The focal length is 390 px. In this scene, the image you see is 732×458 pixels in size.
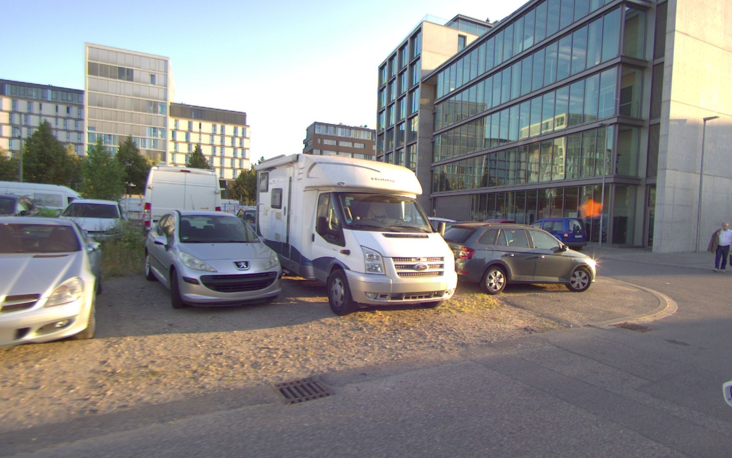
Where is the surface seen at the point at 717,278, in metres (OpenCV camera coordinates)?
(10.85, 1.45, 12.00)

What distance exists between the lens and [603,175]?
78.7 ft

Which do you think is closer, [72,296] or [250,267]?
[72,296]

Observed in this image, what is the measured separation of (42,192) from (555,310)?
29.2 metres

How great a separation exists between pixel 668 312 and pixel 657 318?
2.80 ft

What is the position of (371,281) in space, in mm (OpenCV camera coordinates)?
(68, 717, 5535)

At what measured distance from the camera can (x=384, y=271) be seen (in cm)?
563

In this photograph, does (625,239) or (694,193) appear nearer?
(694,193)

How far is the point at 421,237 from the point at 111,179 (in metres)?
37.4

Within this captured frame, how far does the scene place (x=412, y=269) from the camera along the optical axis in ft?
19.0

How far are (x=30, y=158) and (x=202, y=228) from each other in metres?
61.4

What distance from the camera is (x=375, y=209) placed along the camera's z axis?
781 centimetres

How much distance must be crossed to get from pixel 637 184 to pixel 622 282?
56.2 feet

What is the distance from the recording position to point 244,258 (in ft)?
20.2

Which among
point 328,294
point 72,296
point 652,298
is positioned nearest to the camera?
point 72,296

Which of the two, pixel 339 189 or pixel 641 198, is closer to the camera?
pixel 339 189

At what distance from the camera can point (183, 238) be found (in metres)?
6.33

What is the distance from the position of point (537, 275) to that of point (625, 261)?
9932 mm

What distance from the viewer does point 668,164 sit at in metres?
20.9

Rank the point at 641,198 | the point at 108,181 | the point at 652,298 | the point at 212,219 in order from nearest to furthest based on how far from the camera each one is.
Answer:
1. the point at 212,219
2. the point at 652,298
3. the point at 641,198
4. the point at 108,181

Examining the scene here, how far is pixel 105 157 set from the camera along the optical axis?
34.8 meters

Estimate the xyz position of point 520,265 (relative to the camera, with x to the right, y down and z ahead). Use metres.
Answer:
(3.44, 0.79, 8.66)

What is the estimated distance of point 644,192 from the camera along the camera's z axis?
24025 mm
